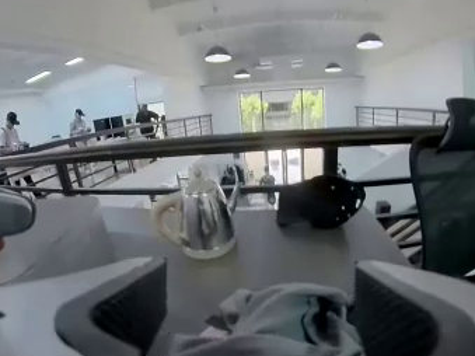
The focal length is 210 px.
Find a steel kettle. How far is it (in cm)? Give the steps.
Pixel: (206, 233)
Opposite edges: (178, 191), (234, 237)
Size in the image = √((234 - 178)² + (237 - 191)²) = 72 px
True size ≈ 18.8 cm
Distance from the camera = focal length × true size / size in the image = 210 × 18.8 / 72 = 54.8 cm
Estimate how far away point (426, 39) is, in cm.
339.4
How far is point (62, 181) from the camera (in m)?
0.93
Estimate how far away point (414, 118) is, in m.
4.33
